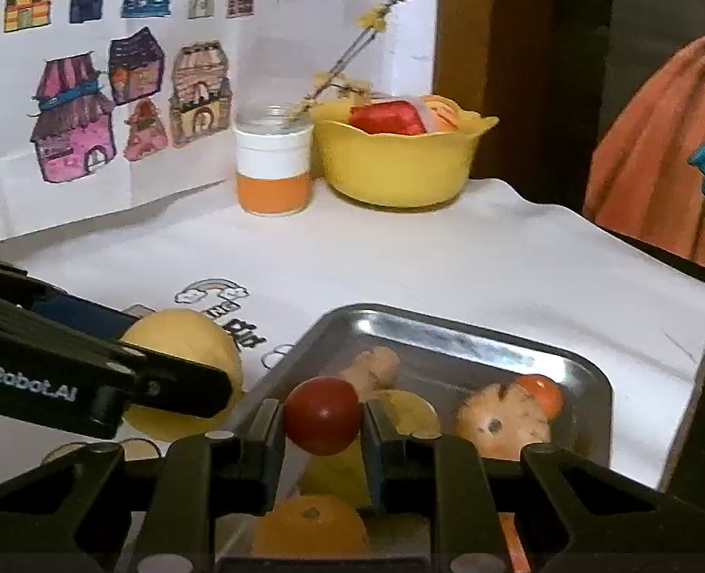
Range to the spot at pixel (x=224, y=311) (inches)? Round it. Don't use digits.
Sixteen inches.
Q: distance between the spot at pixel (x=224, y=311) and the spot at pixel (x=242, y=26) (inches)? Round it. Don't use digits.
Twelve inches.
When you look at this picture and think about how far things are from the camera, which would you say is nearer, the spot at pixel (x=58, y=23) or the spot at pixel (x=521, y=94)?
The spot at pixel (x=58, y=23).
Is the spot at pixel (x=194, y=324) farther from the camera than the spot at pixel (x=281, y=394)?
No.
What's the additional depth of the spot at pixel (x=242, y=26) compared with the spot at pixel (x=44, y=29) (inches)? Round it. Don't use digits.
Six inches.
